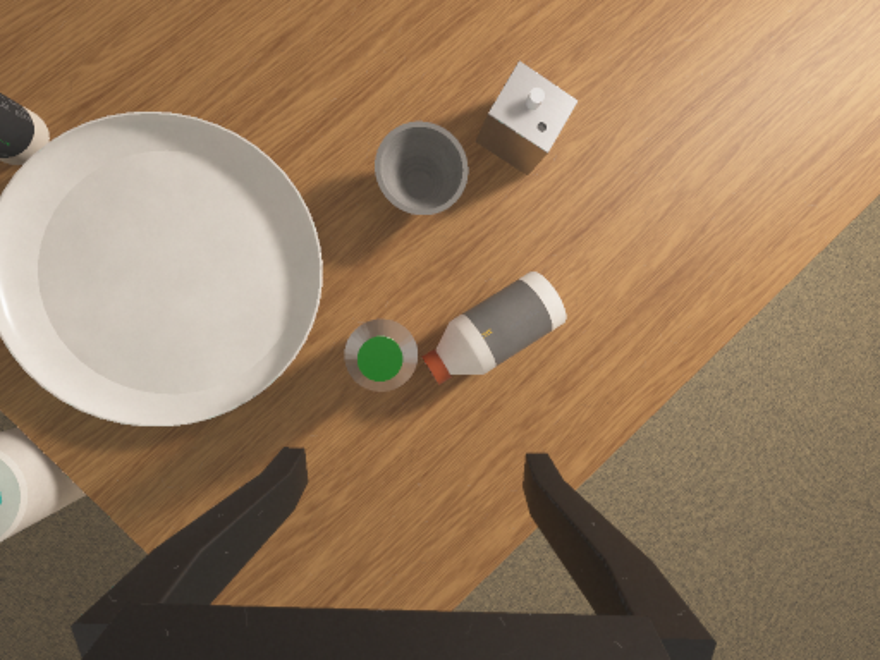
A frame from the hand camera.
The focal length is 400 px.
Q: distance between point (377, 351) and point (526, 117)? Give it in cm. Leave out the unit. 24.2
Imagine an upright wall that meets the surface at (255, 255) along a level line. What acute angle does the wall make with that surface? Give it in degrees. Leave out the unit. 90
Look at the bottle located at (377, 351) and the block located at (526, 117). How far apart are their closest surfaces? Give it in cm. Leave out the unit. 19.3
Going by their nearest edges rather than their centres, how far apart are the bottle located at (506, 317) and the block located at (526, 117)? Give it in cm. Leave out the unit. 10.0
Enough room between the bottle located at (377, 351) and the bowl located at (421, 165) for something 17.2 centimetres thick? No.
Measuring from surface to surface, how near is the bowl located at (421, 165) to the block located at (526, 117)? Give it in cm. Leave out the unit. 3.2
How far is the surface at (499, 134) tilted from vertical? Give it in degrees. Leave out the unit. 0
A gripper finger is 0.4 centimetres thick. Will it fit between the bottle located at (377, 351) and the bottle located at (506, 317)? Yes.
